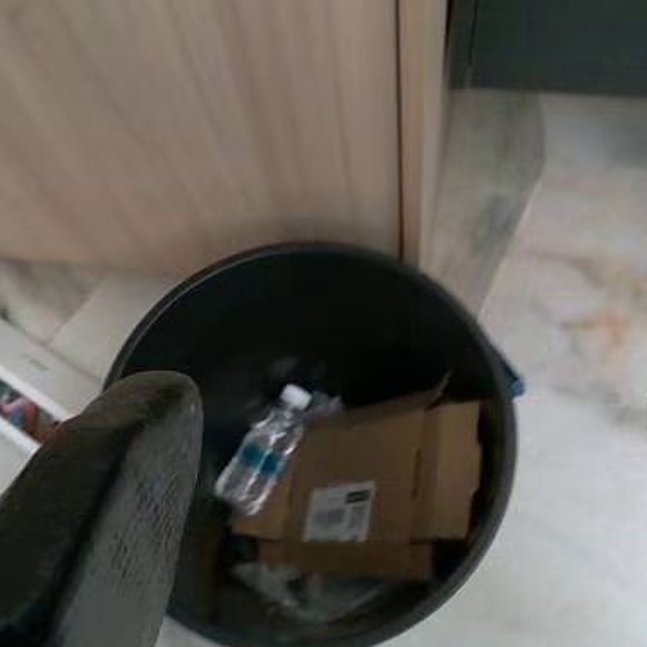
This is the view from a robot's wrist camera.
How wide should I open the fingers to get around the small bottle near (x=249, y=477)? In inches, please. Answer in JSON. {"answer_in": 1.9}
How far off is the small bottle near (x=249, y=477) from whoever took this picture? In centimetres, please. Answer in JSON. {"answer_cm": 67.7}
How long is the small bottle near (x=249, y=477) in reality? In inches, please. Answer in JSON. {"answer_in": 5.1}
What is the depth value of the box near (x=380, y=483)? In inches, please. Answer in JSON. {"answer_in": 22.7}
